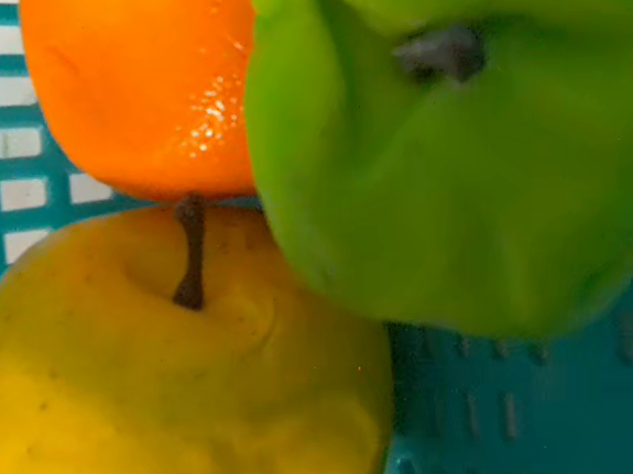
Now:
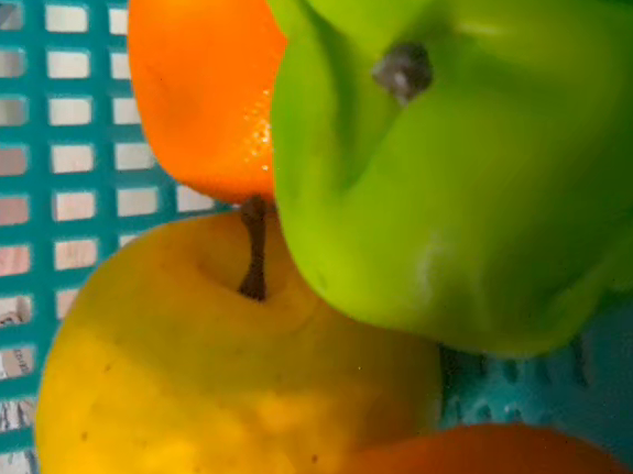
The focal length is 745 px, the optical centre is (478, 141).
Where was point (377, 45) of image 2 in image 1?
[402, 24]
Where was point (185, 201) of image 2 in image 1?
[80, 192]
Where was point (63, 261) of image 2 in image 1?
out of view
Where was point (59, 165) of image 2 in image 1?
out of view
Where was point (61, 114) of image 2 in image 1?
out of view
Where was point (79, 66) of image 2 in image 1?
out of view
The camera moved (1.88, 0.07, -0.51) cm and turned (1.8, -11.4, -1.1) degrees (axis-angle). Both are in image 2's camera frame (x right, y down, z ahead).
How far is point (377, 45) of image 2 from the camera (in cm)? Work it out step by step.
In image 1: (402, 24)
Lens distortion: small, but non-square pixels can throw off triangulation
Depth ≈ 8.0 cm
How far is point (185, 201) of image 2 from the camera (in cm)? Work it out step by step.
In image 1: (80, 192)
Lens distortion: small
Corrected for the turn = (80, 192) rotated by (-1.8, 11.4, 1.1) degrees = (253, 205)
Disparity in x = 253 - 185 = 68 px
Pixels from centre = 253 - 478 = -225 px
Depth = (focal length * move right - pixels from centre * move ahead) / disparity = (745 * 1.88 - (-225) * (-0.51)) / 68 = (1400.6 - 114.75) / 68 = 1285.85 / 68 = 18.9 cm
